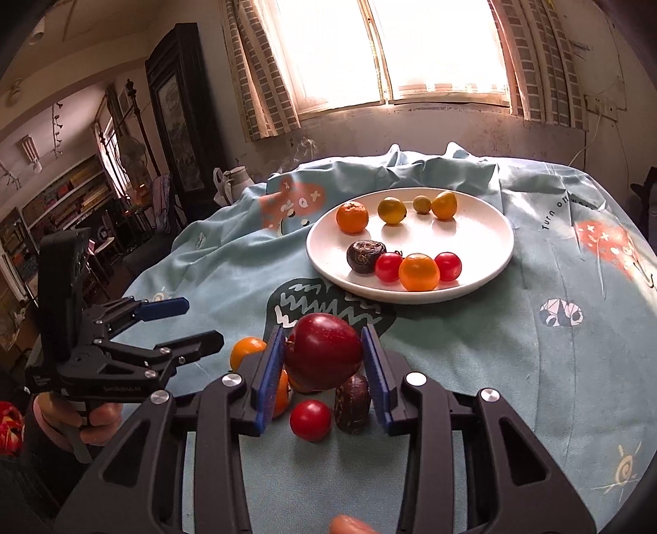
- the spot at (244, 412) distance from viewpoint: 2.5 inches
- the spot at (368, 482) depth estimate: 4.6 inches
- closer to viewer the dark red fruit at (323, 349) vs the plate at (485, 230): the dark red fruit
